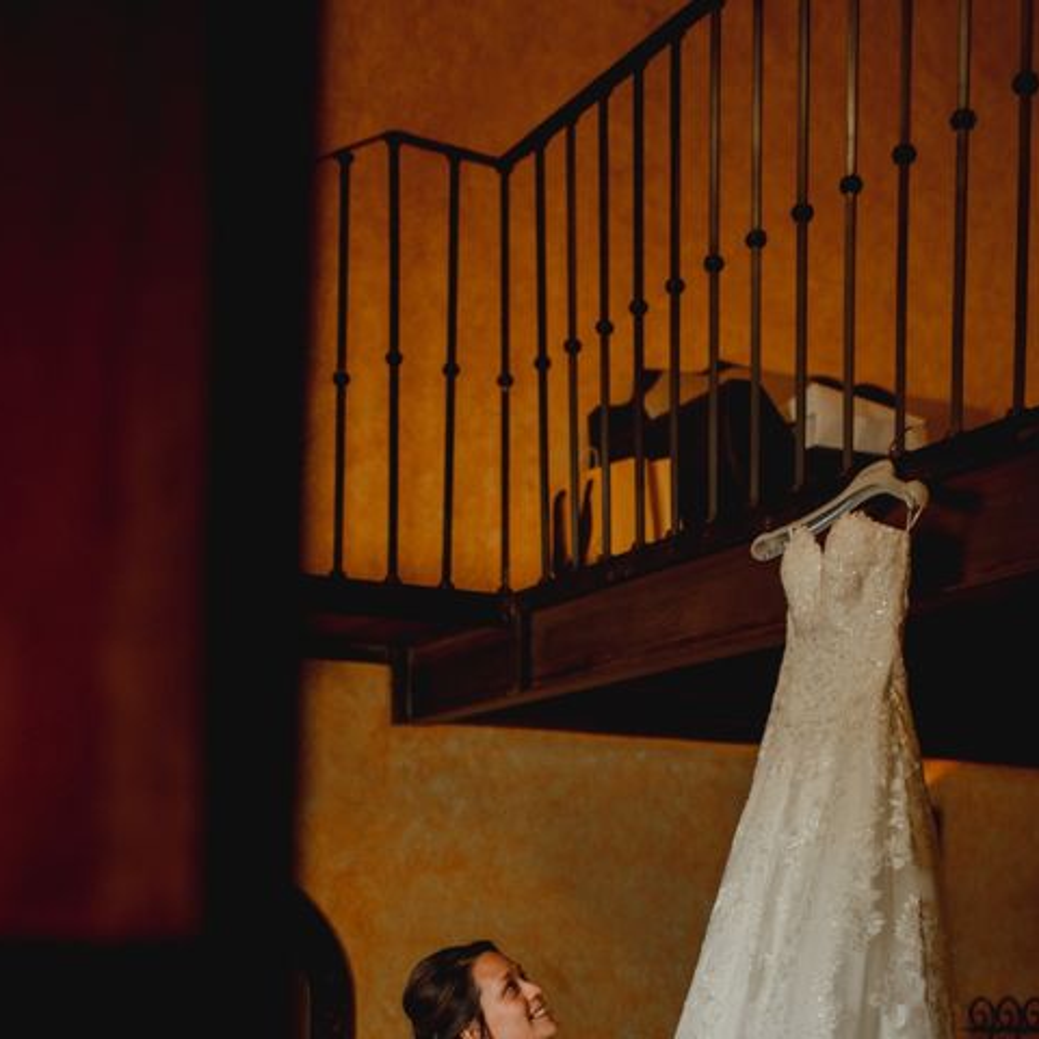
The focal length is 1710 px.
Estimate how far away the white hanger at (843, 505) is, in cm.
275.2
